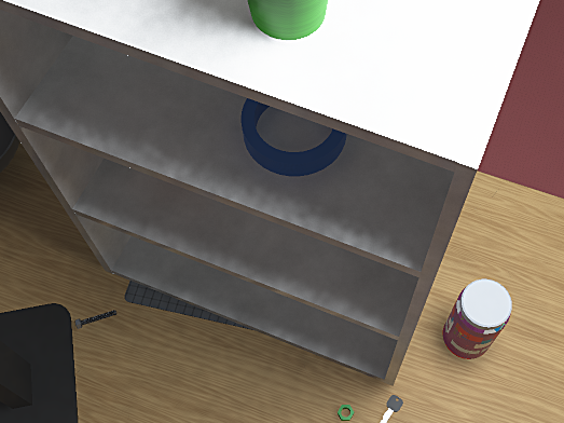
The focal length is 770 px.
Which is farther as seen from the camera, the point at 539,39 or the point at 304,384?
the point at 539,39

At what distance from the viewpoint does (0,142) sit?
1221mm

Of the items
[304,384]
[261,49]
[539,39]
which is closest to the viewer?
[261,49]

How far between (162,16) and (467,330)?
0.580m

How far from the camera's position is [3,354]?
3.158 feet

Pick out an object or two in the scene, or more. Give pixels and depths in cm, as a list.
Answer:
- jar (477,318): 92.3 cm
- key (391,408): 101.8 cm

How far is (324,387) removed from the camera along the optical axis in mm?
1038

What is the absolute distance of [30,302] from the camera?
3.640ft

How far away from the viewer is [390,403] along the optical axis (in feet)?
3.352

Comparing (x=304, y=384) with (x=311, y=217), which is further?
(x=304, y=384)

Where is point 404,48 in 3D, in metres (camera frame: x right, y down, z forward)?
(0.087, -0.116, 0.541)

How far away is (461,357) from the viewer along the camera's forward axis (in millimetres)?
1041

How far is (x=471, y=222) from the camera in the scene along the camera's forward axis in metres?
1.137

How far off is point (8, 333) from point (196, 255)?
0.346m

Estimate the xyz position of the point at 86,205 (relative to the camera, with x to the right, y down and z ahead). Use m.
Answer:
(-0.232, -0.007, 0.937)

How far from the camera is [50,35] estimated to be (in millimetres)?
765

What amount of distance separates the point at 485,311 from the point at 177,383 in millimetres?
424

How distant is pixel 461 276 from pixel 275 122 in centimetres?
47.7
